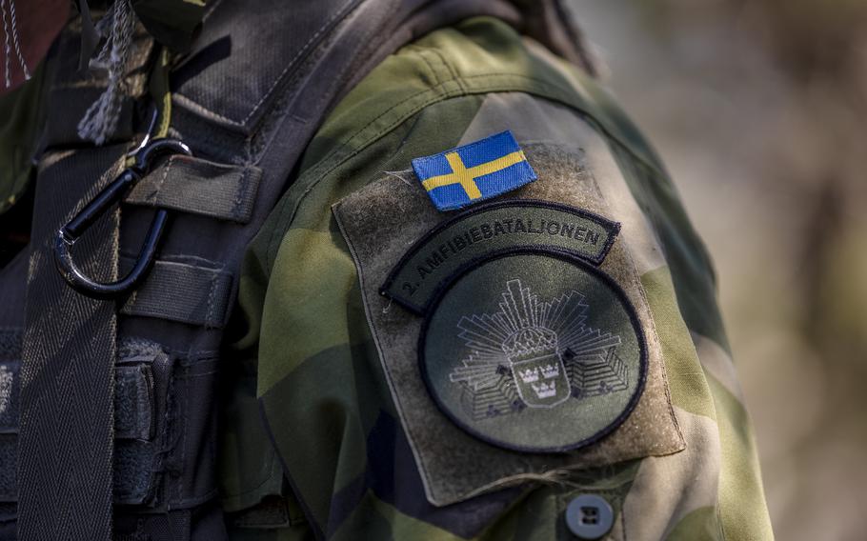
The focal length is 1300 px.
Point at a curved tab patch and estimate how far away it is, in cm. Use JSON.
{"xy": [491, 239], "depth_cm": 45.1}
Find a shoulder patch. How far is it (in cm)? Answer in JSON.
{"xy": [510, 330], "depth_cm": 43.8}
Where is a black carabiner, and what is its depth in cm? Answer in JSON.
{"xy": [102, 208], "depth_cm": 49.5}
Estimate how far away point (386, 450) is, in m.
0.440
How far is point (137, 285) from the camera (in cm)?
48.9
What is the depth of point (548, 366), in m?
0.434
